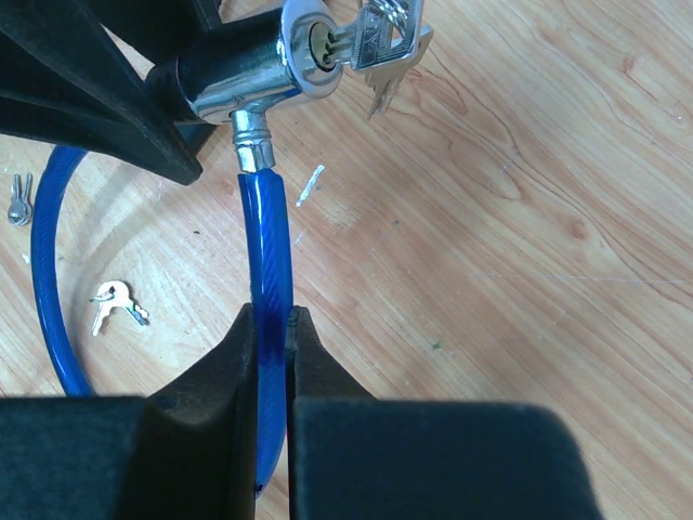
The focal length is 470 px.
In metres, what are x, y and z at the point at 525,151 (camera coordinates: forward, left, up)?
(0.243, -0.089, 0.055)

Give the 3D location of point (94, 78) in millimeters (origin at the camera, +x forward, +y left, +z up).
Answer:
(102, 59, 42)

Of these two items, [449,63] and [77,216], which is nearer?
[449,63]

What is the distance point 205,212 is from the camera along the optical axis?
0.858 feet

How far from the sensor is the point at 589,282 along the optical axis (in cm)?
23.8

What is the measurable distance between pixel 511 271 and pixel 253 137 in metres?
0.165

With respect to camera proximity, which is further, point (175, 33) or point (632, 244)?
point (632, 244)

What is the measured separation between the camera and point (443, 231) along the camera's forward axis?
246 millimetres

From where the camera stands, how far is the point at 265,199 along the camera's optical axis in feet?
0.416

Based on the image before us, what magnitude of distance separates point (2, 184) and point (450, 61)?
0.931 feet

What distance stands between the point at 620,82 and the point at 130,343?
295 millimetres

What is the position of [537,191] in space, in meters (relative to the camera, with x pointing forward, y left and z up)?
(0.242, -0.094, 0.034)

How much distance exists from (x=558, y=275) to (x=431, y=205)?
0.070m

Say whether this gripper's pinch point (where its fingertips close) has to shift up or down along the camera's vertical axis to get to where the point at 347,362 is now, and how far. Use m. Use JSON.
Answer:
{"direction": "down", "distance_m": 0.036}

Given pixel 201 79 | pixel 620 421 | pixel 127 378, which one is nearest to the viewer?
pixel 201 79

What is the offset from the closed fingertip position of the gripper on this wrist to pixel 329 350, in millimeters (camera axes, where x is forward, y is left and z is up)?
(103, -12, -30)

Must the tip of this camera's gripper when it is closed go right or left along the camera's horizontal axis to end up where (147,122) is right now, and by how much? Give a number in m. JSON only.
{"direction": "left", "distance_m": 0.033}

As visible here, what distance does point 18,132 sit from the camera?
12.7 centimetres

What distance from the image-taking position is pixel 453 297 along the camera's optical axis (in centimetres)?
24.5

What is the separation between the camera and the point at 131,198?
267 mm

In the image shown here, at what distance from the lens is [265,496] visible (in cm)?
9.8

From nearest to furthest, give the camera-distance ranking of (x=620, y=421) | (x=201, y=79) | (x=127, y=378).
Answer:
1. (x=201, y=79)
2. (x=620, y=421)
3. (x=127, y=378)

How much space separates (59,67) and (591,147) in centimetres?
23.3

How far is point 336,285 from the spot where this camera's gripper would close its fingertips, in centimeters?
10.5

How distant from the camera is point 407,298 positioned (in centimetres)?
24.7

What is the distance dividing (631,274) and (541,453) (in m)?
0.236
